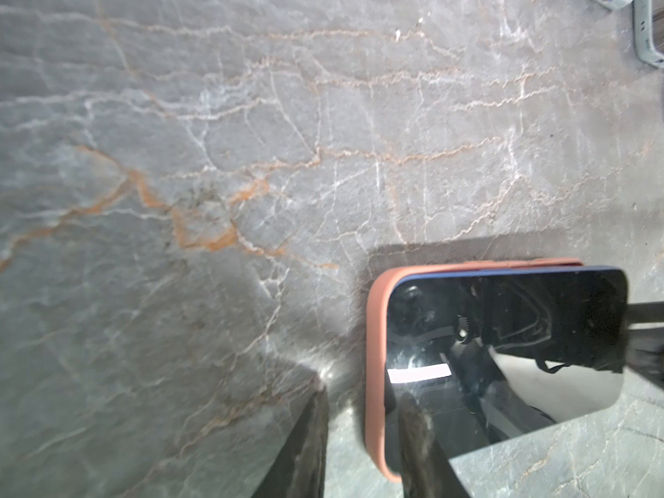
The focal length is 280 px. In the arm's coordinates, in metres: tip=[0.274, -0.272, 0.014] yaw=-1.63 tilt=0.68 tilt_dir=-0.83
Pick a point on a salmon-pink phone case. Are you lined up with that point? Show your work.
Salmon-pink phone case: pixel (383, 286)
Going straight down, the gripper lands at: (342, 392)
Offset right in the picture ≈ 0.012 m
Offset up in the picture ≈ 0.037 m
Picture right, in the arm's axes = (cos(yaw), sin(yaw)) = (cos(-1.63), sin(-1.63)) = (-0.059, -0.998)
Picture up, in the arm's axes = (-sin(yaw), cos(yaw)) = (0.998, -0.059)
Move = offset right · picture right + offset up · picture up = 0.012 · (-0.059, -0.998) + 0.037 · (0.998, -0.059) = (0.036, -0.014) m
New position = tip + move = (0.274, -0.272) + (0.036, -0.014) = (0.310, -0.286) m
Length of the move = √(0.036² + (-0.014)²) = 0.039 m
Lined up (within 0.02 m)? 0.039 ≥ 0.02, so no
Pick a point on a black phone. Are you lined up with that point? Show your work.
Black phone: pixel (505, 351)
Going straight down, the gripper lands at: (342, 392)
Offset right in the picture ≈ 0.071 m
Offset up in the picture ≈ 0.007 m
Picture right, in the arm's axes = (cos(yaw), sin(yaw)) = (cos(-1.63), sin(-1.63)) = (-0.059, -0.998)
Picture up, in the arm's axes = (-sin(yaw), cos(yaw)) = (0.998, -0.059)
Move = offset right · picture right + offset up · picture up = 0.071 · (-0.059, -0.998) + 0.007 · (0.998, -0.059) = (0.003, -0.071) m
New position = tip + move = (0.274, -0.272) + (0.003, -0.071) = (0.277, -0.343) m
Length of the move = √(0.003² + (-0.071)²) = 0.071 m
Lined up (within 0.02 m)? 0.071 ≥ 0.02, so no
